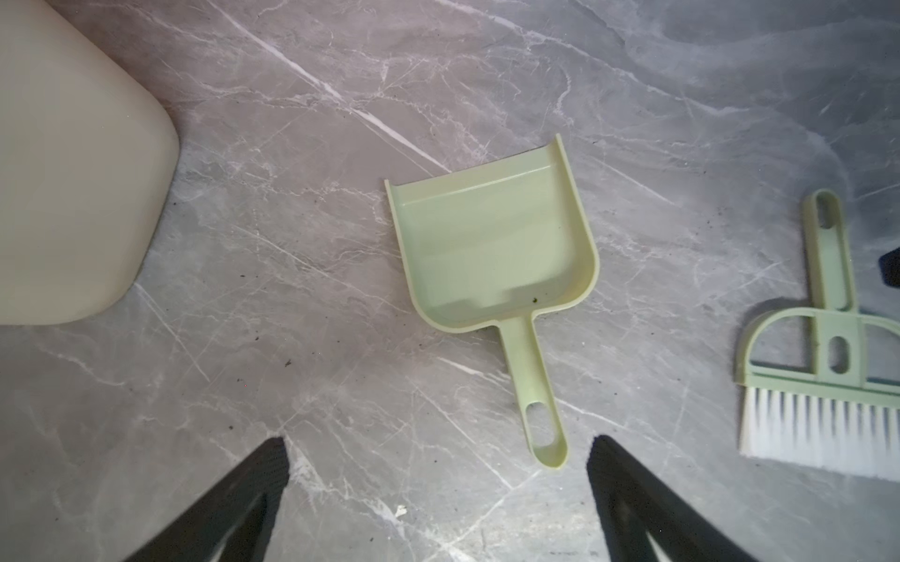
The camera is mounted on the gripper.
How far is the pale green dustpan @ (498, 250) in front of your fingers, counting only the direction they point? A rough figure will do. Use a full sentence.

The fingertips would draw level with the pale green dustpan @ (498, 250) after a forward move of 6 inches.

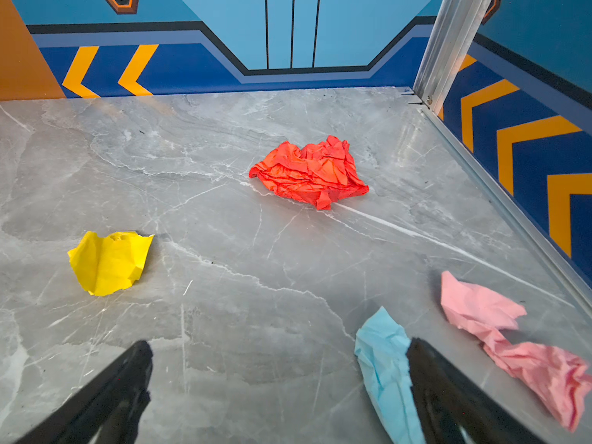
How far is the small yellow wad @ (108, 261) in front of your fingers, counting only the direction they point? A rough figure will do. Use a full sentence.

The fingertips would draw level with the small yellow wad @ (108, 261) after a forward move of 4 inches.

